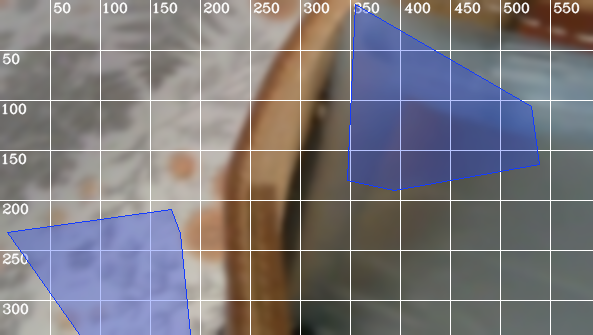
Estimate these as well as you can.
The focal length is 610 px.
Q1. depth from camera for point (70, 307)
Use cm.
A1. 38.1 centimetres

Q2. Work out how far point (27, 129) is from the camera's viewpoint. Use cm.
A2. 42.7 centimetres

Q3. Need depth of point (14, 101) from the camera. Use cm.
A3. 43.5 centimetres

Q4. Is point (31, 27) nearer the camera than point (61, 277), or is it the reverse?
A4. Point (61, 277)

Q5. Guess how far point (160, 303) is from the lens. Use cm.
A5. 39.3 centimetres

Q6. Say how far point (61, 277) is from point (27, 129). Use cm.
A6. 11.4 centimetres

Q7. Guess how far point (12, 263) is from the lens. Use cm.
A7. 38.6 centimetres

